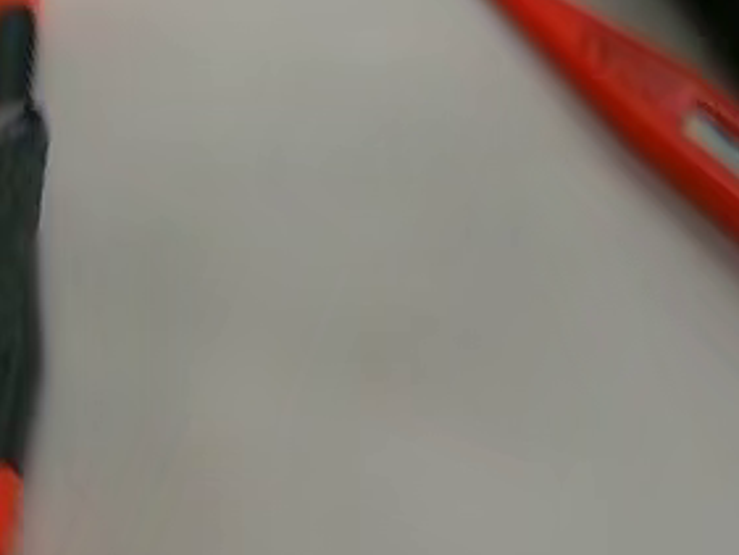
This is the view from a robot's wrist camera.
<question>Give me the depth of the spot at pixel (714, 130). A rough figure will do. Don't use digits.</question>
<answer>nineteen centimetres</answer>
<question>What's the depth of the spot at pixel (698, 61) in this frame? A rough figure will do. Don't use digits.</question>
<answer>twenty-one centimetres</answer>
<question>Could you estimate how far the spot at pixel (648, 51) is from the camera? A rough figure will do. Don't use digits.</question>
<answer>twenty centimetres</answer>
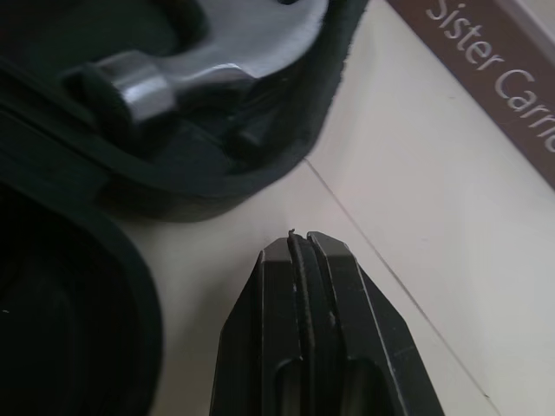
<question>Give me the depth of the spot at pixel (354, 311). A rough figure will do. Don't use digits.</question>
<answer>six centimetres</answer>
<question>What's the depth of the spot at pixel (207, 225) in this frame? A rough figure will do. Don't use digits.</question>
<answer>eleven centimetres</answer>
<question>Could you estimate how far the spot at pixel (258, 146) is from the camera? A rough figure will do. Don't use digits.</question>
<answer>ten centimetres</answer>
